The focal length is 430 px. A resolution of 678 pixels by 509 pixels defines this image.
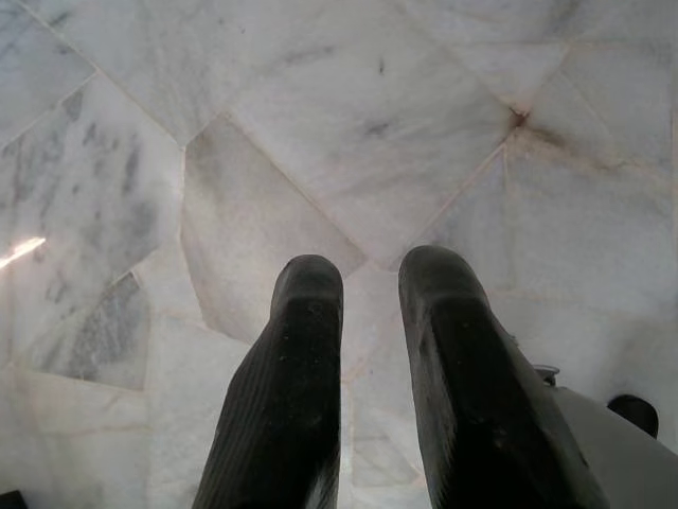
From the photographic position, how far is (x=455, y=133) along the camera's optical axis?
2.177 ft

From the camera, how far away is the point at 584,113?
647 millimetres

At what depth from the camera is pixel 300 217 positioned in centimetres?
68.6

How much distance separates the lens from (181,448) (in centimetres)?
70.8

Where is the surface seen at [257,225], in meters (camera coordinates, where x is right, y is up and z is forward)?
(-0.135, 0.048, 0.697)

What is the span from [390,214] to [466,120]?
0.188 meters

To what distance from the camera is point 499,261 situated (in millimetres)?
643

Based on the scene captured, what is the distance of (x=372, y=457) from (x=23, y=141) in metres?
0.793

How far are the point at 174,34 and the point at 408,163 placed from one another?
18.17 inches

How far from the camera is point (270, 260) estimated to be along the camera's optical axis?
693mm

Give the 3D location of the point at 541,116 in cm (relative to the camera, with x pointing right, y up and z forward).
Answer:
(30.8, 21.2, 65.3)

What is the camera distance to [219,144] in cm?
71.2

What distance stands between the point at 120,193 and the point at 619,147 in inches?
31.51

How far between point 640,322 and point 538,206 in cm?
22.4

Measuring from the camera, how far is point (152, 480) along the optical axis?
2.345 ft

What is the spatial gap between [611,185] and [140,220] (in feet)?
2.460

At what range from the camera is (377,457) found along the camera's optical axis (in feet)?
2.151

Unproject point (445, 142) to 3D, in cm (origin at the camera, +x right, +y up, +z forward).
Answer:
(16.2, 17.4, 66.4)
